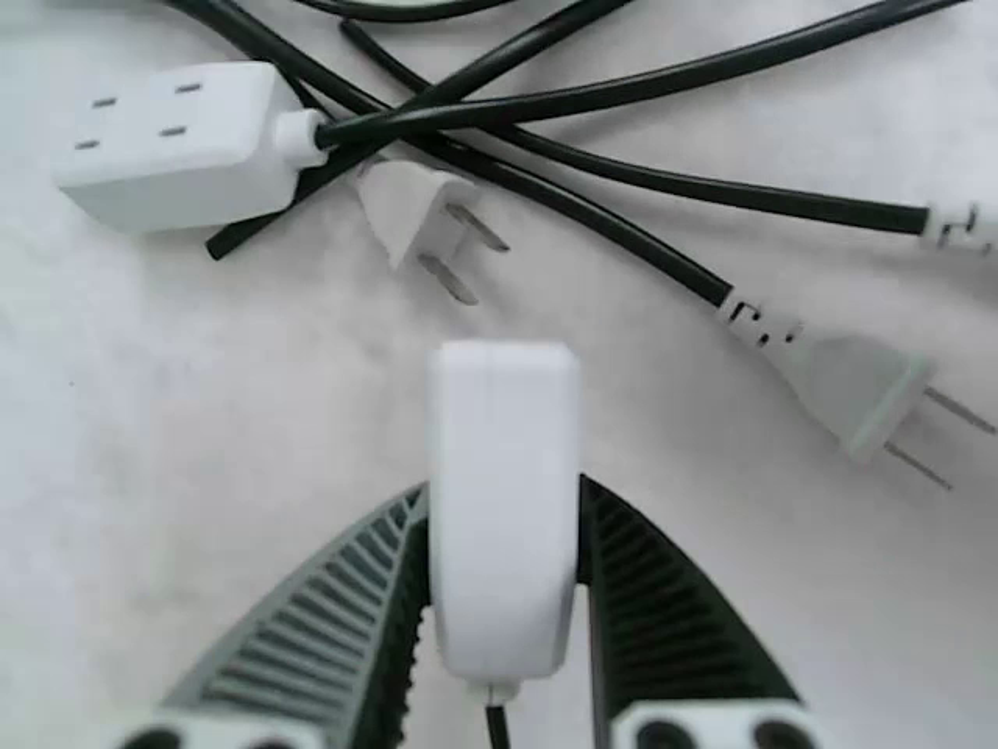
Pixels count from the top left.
[request] Verify: width of the socket > 2 centimetres?
[reply] yes
[request] Tell me which of the loose plug and the white block is more distant from the lens. Answer in a sentence.
[reply] The loose plug, it's more distant.
